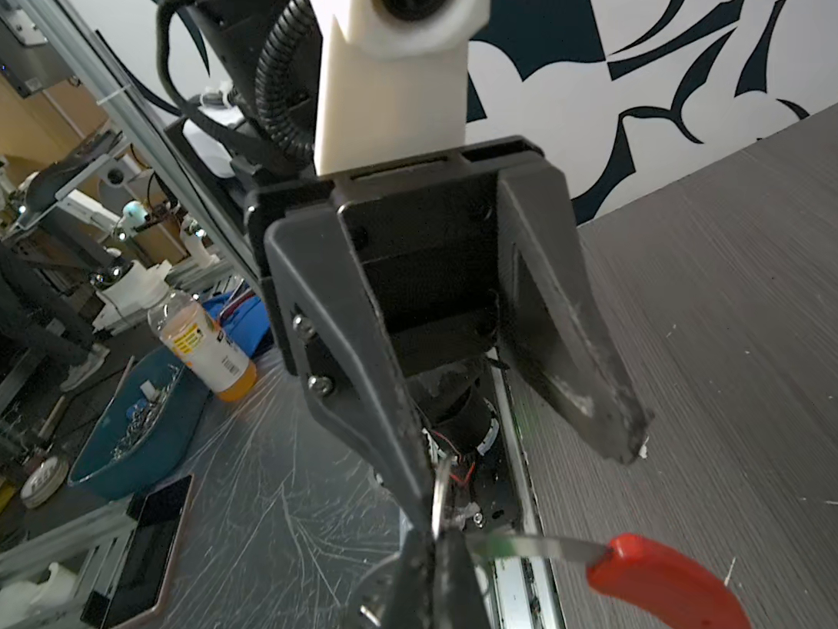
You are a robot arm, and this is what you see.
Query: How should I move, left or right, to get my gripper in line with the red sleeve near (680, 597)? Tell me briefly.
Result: Horizontally, the red sleeve near (680, 597) is offset from the gripper to the right.
